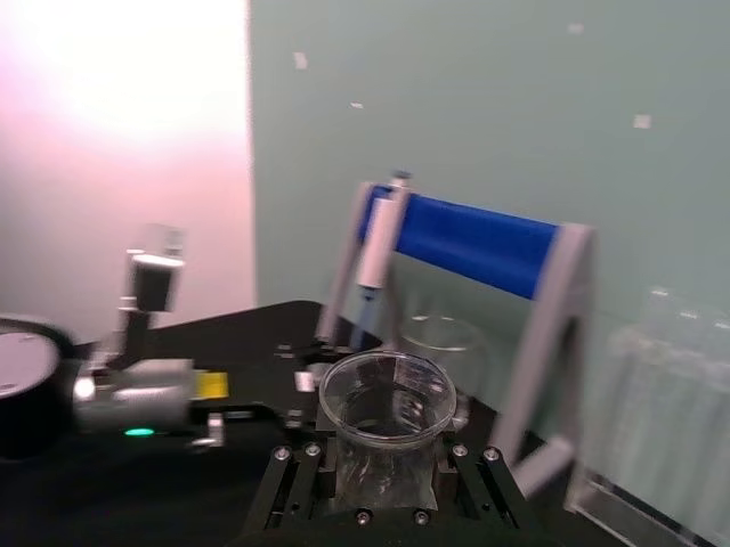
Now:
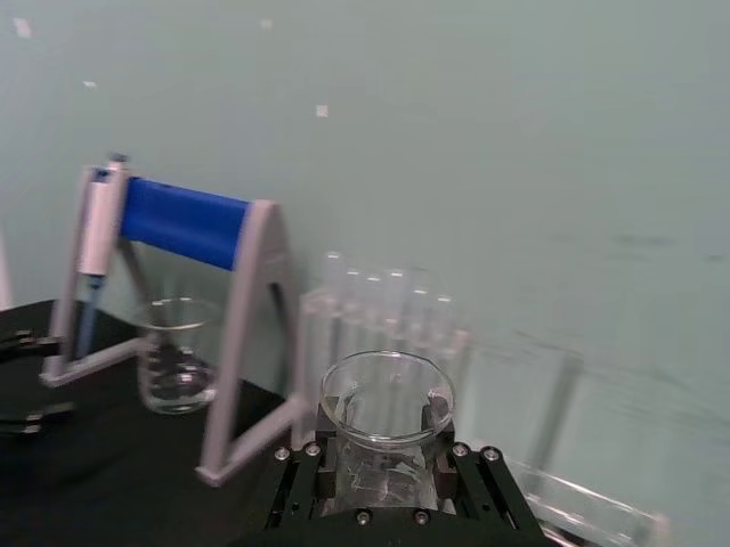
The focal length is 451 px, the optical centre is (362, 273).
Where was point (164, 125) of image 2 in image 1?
[432, 142]
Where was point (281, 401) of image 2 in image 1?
[540, 442]
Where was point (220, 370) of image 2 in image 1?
[508, 405]
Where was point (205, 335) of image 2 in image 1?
[470, 359]
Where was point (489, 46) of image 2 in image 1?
out of view
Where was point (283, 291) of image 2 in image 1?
[580, 326]
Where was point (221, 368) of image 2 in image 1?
[510, 403]
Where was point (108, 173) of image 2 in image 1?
[392, 190]
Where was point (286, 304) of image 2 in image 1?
[578, 340]
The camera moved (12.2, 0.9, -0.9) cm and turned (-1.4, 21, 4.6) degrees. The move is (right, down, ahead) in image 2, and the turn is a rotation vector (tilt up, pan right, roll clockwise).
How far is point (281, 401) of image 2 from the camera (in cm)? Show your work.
Match in image 1: (540, 442)
Lens distortion: small
With the camera's turn undone = (540, 442) rotated by (1.4, -21, -4.6) degrees = (377, 410)
Parallax in x = 377 - 281 = 96 px
Pixels from centre = 377 - 362 = 15 px
Depth = (focal length * move right - pixels from centre * move ahead) / parallax = (451 * 12.2 - 15 * (-0.9)) / 96 = (5502.2 - (-13.5)) / 96 = 5515.7 / 96 = 57.5 cm
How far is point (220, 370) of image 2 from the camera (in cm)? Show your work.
Match in image 1: (508, 405)
Lens distortion: small
With the camera's turn undone = (508, 405) rotated by (1.4, -21, -4.6) degrees = (347, 382)
Parallax in x = 347 - 220 = 127 px
Pixels from centre = 347 - 362 = -15 px
Depth = (focal length * move right - pixels from centre * move ahead) / parallax = (451 * 12.2 - (-15) * (-0.9)) / 127 = (5502.2 - 13.5) / 127 = 5488.7 / 127 = 43.2 cm
